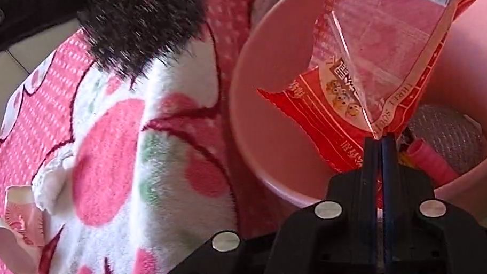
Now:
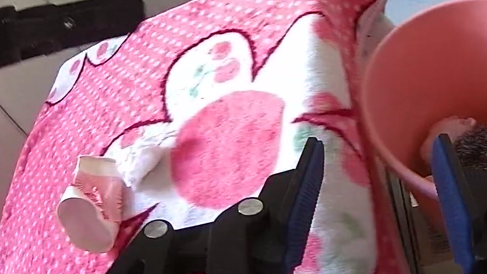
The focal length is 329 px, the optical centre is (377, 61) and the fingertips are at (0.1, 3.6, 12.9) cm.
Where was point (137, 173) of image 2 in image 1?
[44, 198]
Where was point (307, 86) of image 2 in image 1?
[160, 87]
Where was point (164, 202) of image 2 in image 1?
[68, 223]
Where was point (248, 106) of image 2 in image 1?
[124, 116]
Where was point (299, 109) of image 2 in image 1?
[148, 115]
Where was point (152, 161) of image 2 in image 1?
[57, 183]
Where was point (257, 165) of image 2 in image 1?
[123, 179]
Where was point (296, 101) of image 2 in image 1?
[148, 107]
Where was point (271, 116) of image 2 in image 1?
[137, 125]
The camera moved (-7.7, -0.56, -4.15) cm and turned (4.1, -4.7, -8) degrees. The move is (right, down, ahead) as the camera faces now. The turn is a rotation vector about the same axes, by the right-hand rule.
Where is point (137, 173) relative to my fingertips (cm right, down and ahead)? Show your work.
In image 1: (44, 198)
Lens distortion: too large to triangulate
Depth ≈ 19.1 cm
Right of the camera ≈ -18.5 cm
Down from the camera ≈ 8.6 cm
From the fingertips = (right, down, depth) - fingertips = (-18.5, 8.6, 19.1) - (0.1, 3.6, 12.9) = (-18.6, 5.0, 6.2) cm
If I closed now, would that point be between the fingertips? no
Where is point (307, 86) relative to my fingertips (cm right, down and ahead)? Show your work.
In image 1: (160, 87)
Lens distortion: too large to triangulate
Depth ≈ 22.8 cm
Right of the camera ≈ -5.0 cm
Down from the camera ≈ 1.7 cm
From the fingertips = (right, down, depth) - fingertips = (-5.0, 1.7, 22.8) - (0.1, 3.6, 12.9) = (-5.1, -1.9, 9.9) cm
If I closed now, would that point be between the fingertips? no
